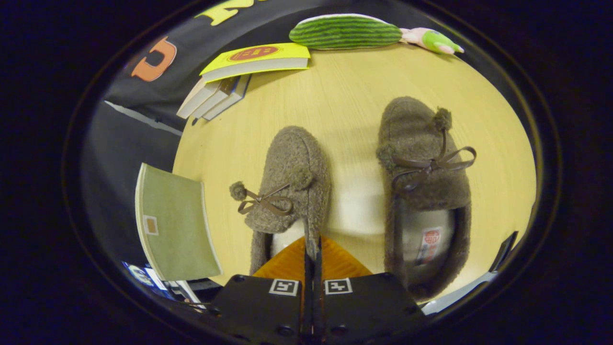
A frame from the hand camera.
The depth of the pale wooden table at (345, 96) is 0.23 m.
The distance of the spot at pixel (361, 154) from the pale wooden table at (345, 96) is about 0.13 m.
From the lens, the spot at pixel (217, 256) is about 0.26 m away.
